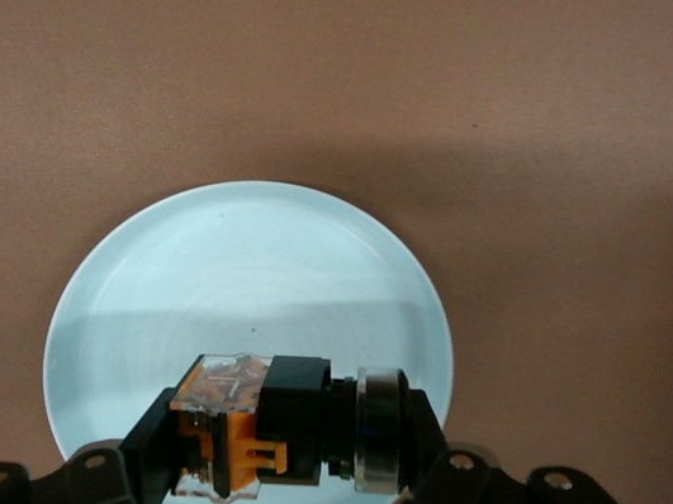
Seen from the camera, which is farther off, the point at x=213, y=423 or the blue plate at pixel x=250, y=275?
My answer is the blue plate at pixel x=250, y=275.
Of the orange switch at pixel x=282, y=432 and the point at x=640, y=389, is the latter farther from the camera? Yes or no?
Yes.
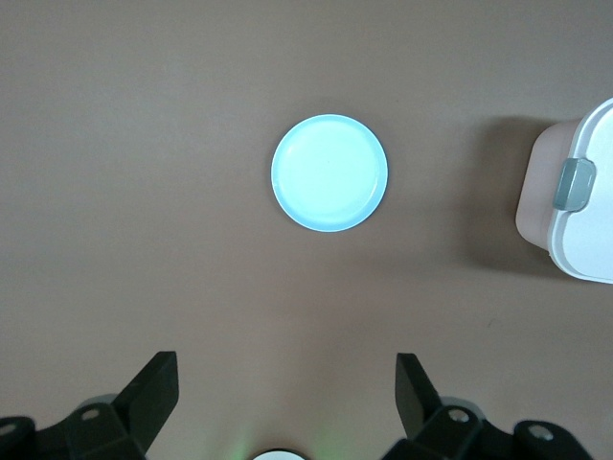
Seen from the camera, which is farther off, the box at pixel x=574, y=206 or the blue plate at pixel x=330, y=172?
My answer is the blue plate.
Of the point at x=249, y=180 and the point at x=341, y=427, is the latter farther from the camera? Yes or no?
Yes.
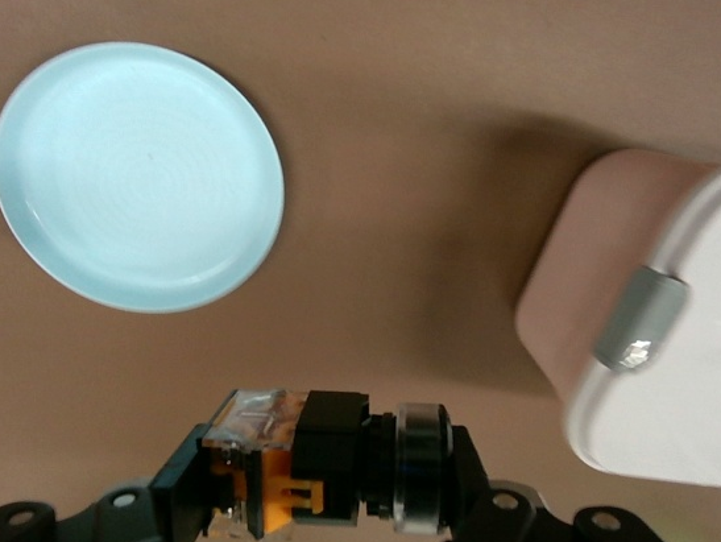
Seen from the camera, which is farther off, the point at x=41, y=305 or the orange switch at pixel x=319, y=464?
My answer is the point at x=41, y=305.
